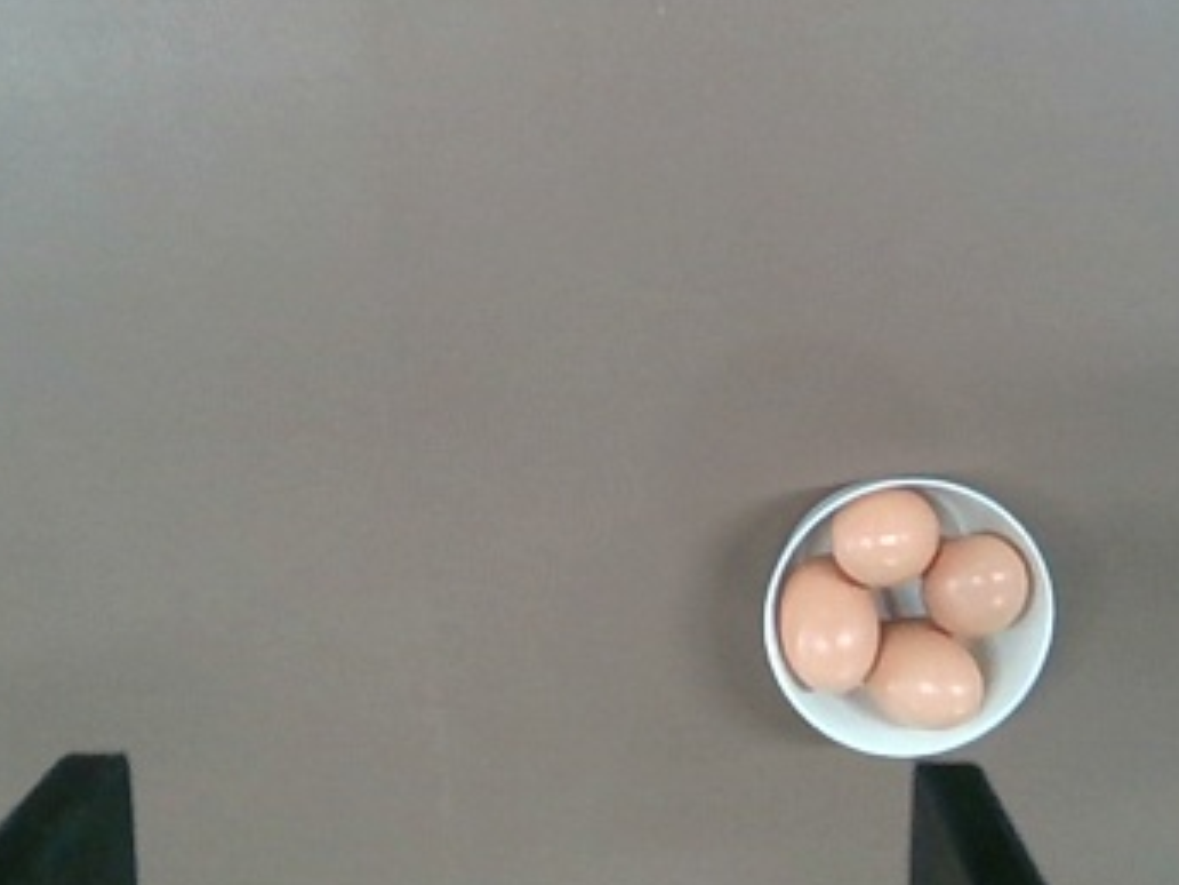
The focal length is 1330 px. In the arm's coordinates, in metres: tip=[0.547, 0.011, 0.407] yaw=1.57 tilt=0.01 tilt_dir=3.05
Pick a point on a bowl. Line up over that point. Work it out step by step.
Bowl: pixel (1012, 653)
Spot straight below the gripper: (586, 349)
Gap right in the picture ≈ 0.171 m
Gap up in the picture ≈ -0.122 m
Picture right, in the arm's axes = (cos(yaw), sin(yaw)) = (cos(1.57), sin(1.57)) = (0.001, 1.000)
Picture up, in the arm's axes = (-sin(yaw), cos(yaw)) = (-1.000, 0.001)
Move = gap right × picture right + gap up × picture up = 0.171 × (0.001, 1.000) + (-0.122) × (-1.000, 0.001) = (0.122, 0.171) m
Goal = tip + move = (0.547, 0.011) + (0.122, 0.171) = (0.669, 0.182) m
Distance to move = √(0.122² + 0.171²) = 0.210 m
Lined up to begin with (within 0.02 m)? 0.210 ≥ 0.02, so no
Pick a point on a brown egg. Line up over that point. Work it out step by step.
Brown egg: pixel (930, 687)
Spot straight below the gripper: (586, 349)
Gap right in the picture ≈ 0.134 m
Gap up in the picture ≈ -0.130 m
Picture right, in the arm's axes = (cos(yaw), sin(yaw)) = (cos(1.57), sin(1.57)) = (0.001, 1.000)
Picture up, in the arm's axes = (-sin(yaw), cos(yaw)) = (-1.000, 0.001)
Move = gap right × picture right + gap up × picture up = 0.134 × (0.001, 1.000) + (-0.130) × (-1.000, 0.001) = (0.130, 0.134) m
Goal = tip + move = (0.547, 0.011) + (0.130, 0.134) = (0.677, 0.145) m
Distance to move = √(0.130² + 0.134²) = 0.187 m
Lined up to begin with (within 0.02 m)? 0.187 ≥ 0.02, so no
